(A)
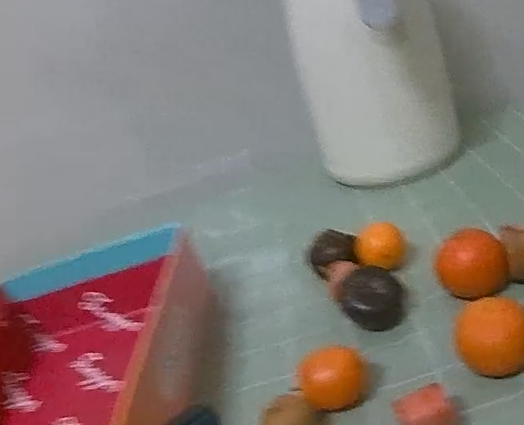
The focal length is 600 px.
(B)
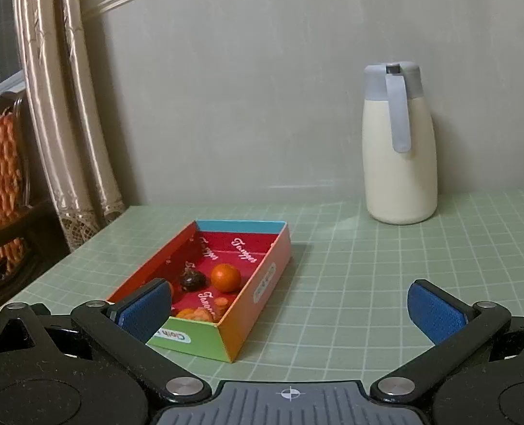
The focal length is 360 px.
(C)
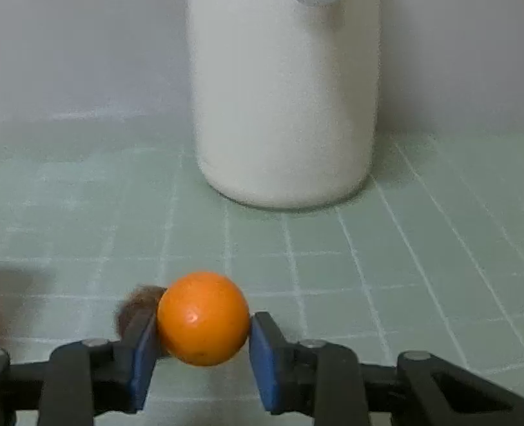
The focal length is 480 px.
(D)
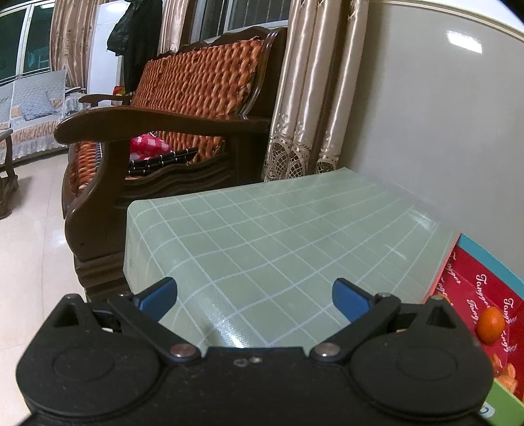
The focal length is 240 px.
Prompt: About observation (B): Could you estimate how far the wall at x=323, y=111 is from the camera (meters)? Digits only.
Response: 0.690

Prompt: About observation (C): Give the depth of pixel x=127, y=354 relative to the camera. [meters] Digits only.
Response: 0.104

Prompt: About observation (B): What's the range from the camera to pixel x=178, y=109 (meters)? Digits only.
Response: 0.801

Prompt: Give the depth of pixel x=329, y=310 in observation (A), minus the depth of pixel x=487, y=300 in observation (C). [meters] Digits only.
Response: 0.123

